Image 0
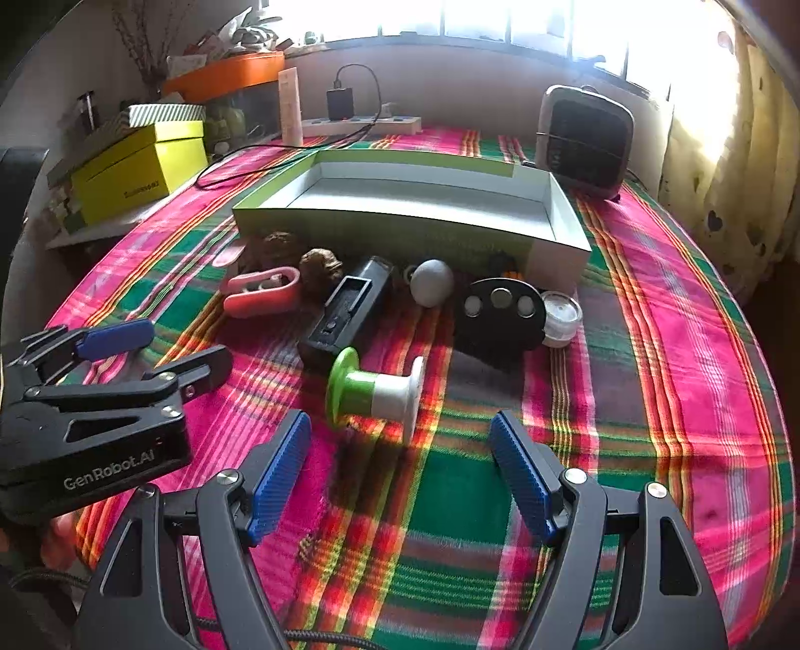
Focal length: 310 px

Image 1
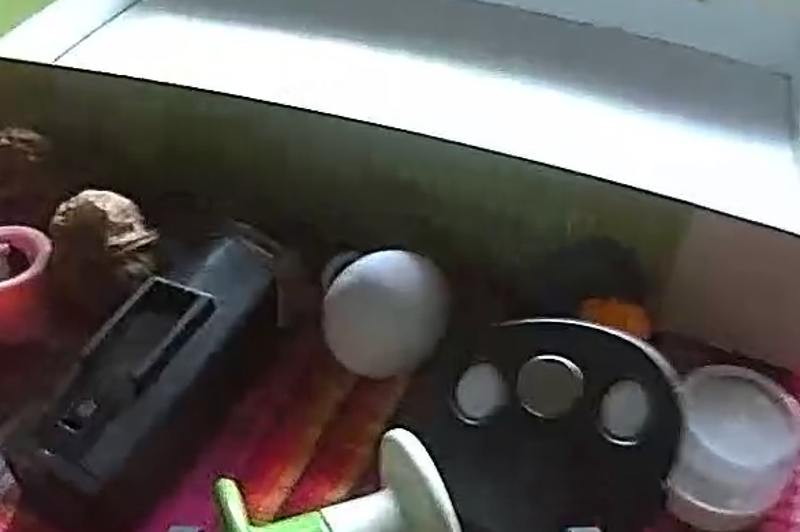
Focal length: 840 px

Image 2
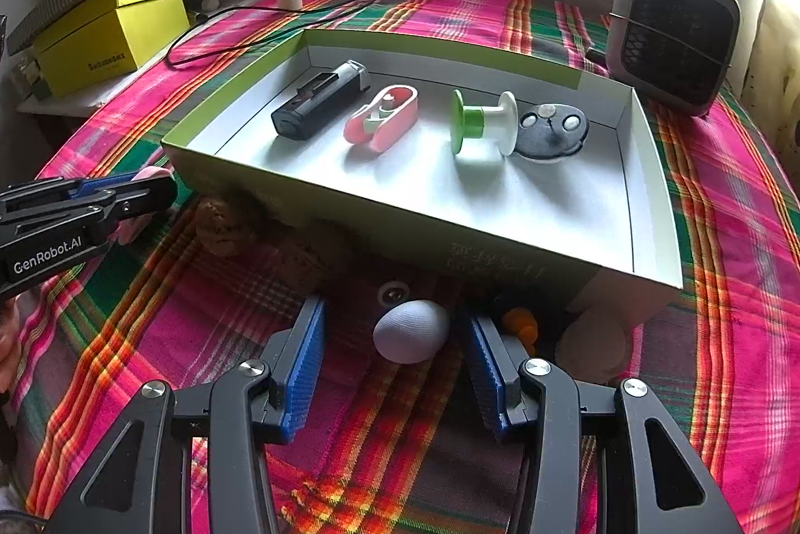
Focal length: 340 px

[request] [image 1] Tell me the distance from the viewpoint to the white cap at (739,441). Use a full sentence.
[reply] The z-distance from the camera to the white cap at (739,441) is 5.4 in.
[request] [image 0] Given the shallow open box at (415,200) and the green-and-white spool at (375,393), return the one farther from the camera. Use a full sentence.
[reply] For the shallow open box at (415,200) versus the green-and-white spool at (375,393), the deeper object is the shallow open box.
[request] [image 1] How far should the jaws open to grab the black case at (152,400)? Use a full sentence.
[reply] The true width of the black case at (152,400) is 1.1 in.
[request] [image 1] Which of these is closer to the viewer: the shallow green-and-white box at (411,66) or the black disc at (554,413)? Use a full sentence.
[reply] Looking at the shallow green-and-white box at (411,66) and the black disc at (554,413), the camera sits closer to the black disc.
